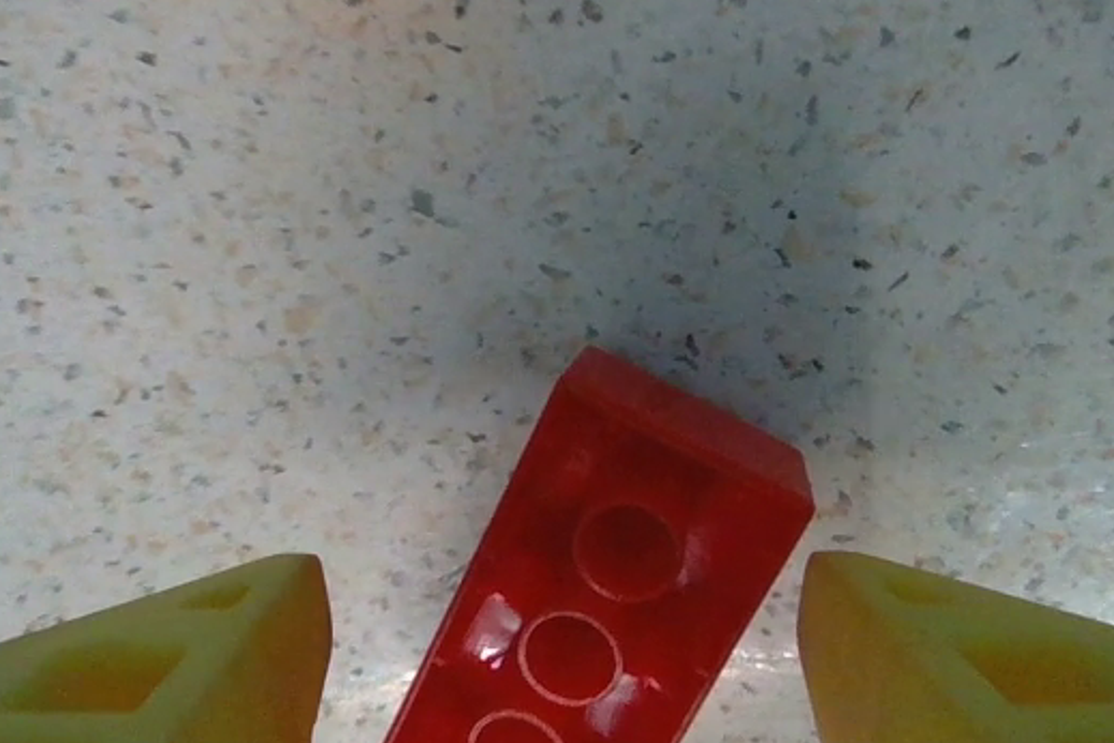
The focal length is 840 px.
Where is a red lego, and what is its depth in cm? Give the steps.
Pixel: (649, 518)
Edge pixels: (470, 563), (712, 684)
Size in pixels = sqrt((712 - 470)^2 + (684 - 563)^2) = 271 px
Physical size ≈ 3.2 cm
Depth = focal length * physical size / size in pixels = 840 * 3.2 / 271 = 9.9 cm
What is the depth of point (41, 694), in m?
0.067
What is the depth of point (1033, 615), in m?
0.073
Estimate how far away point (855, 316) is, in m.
0.109
